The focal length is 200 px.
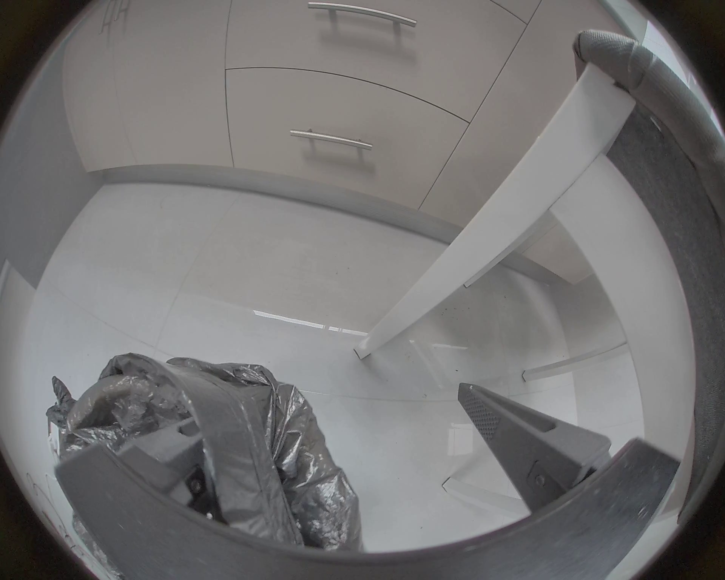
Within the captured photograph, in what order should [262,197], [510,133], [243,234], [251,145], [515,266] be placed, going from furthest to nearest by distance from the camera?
[515,266] → [262,197] → [243,234] → [251,145] → [510,133]

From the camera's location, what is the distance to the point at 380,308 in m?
0.423

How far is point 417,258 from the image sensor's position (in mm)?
528

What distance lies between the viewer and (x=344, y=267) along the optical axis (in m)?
0.449

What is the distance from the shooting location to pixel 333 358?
346mm

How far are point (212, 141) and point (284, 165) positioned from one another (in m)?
0.187

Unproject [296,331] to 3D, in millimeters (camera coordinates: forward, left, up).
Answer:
(351, 124, -77)

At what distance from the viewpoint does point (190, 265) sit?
13.51 inches

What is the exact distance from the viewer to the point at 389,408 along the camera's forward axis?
32.7cm

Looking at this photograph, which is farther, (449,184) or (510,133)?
(449,184)

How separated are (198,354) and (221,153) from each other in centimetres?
43.3

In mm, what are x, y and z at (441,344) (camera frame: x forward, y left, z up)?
(420, -182, -124)

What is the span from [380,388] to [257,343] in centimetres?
24.0

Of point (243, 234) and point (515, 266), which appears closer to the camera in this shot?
point (243, 234)

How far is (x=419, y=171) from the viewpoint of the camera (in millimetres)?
366

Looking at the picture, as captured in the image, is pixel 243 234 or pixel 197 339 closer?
pixel 197 339

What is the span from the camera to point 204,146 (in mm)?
306

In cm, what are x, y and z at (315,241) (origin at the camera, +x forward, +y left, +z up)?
(46.4, 11.5, 11.9)

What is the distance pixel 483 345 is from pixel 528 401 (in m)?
0.236

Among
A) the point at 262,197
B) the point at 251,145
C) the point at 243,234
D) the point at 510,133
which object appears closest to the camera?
the point at 510,133

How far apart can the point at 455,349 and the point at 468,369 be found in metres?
0.058

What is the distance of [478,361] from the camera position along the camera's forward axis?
423 millimetres

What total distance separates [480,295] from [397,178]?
40.9cm
